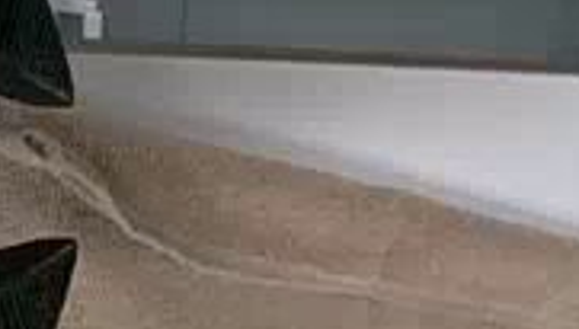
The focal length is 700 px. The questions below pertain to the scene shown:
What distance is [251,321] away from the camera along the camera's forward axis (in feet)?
1.058

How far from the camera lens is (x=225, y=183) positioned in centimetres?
29.1

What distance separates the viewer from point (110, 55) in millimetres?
269

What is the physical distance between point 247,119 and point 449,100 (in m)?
0.094

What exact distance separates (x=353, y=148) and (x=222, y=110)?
2.50 inches

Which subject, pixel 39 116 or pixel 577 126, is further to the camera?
pixel 577 126

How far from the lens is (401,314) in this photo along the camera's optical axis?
1.131ft

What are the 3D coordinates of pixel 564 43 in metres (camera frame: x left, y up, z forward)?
(-0.508, 0.225, 1.264)

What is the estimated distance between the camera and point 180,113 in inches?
11.27

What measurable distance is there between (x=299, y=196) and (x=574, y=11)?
110.5cm

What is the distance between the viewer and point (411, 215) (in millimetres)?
318

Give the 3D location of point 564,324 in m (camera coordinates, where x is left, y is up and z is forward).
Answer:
(-0.153, -0.089, 0.379)

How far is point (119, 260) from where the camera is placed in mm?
288

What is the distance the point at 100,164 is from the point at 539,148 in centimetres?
21.0

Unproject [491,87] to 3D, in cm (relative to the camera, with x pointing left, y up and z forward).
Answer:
(-9.3, 3.6, 31.9)

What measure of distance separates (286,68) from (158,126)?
58 mm

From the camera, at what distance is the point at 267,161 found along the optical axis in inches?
11.65

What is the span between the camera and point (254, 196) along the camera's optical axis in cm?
29.6

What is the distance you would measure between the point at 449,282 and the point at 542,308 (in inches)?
2.60
